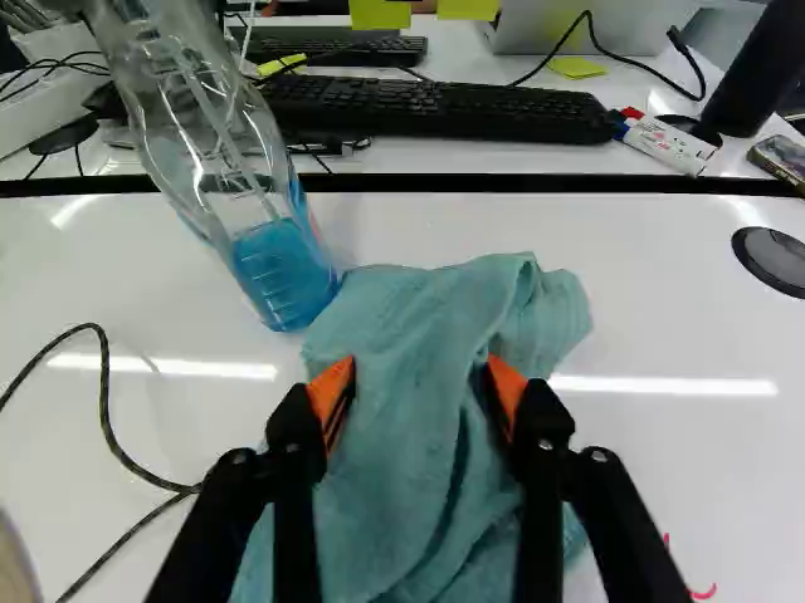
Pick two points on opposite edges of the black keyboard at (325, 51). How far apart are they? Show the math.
True size ≈ 29.6 cm
Endpoints: (248, 51), (425, 51)
Size in pixels = 425 - 248 = 177 px
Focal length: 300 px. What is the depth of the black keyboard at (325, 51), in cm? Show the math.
Distance from the camera = focal length × true size / size in pixels = 300 × 29.6 / 177 = 50.2 cm
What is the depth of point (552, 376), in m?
0.21
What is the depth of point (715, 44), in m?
1.38
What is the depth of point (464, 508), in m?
0.14
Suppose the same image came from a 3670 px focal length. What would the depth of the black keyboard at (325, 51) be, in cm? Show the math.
Distance from the camera = focal length × true size / size in pixels = 3670 × 29.6 / 177 = 613.7 cm
